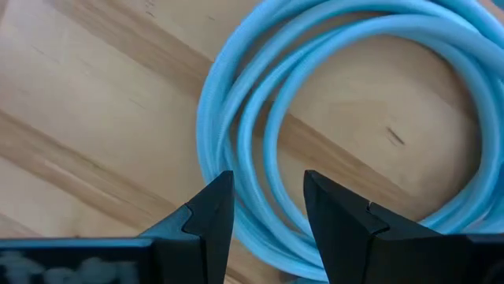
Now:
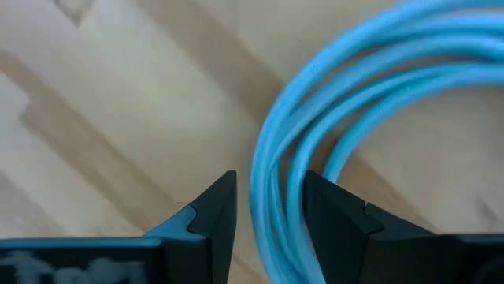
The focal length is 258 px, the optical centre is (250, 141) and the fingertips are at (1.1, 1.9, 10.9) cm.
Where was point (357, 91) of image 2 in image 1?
[285, 56]
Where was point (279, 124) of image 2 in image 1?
[215, 99]
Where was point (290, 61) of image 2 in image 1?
[211, 39]
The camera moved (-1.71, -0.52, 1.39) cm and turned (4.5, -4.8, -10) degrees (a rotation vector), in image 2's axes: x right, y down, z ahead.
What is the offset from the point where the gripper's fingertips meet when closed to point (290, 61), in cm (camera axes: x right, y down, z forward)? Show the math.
Same point in image 1: (211, 39)
Lens distortion: small
Without the rotation = (211, 39) rotated by (-4.5, 4.8, 10) degrees = (249, 59)
Shift in x = 249 - 290 = -41 px
Pixels from centre = 249 - 250 = -1 px
Depth = (focal length * move right - pixels from centre * move ahead) / shift = (258 * (-1.71) - (-1) * 1.39) / (-41) = (-441.18 - (-1.39)) / (-41) = -439.79 / (-41) = 10.7 cm
Right of the camera = (x - centre x) * depth / focal length = (290 - 250) * 10.7 / 258 = 1.7 cm
Down from the camera = (y - centre y) * depth / focal length = (61 - 141) * 10.7 / 258 = -3.3 cm
Offset = (right, down, depth) - fingertips = (1.7, -3.3, 10.7) - (1.1, 1.9, 10.9) = (0.6, -5.2, -0.2) cm
Between the fingers? no
